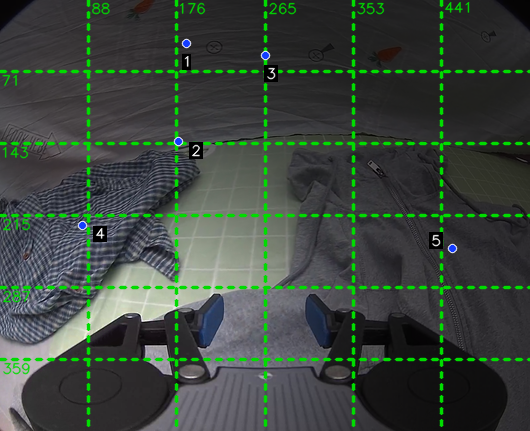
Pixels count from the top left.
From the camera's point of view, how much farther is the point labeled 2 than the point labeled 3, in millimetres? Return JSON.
{"value_mm": 87}
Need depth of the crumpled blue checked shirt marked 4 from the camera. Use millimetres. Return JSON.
{"value_mm": 298}
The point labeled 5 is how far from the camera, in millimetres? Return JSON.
{"value_mm": 225}
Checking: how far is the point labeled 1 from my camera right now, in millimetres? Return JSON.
{"value_mm": 325}
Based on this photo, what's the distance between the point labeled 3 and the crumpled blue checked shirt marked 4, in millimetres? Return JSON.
{"value_mm": 421}
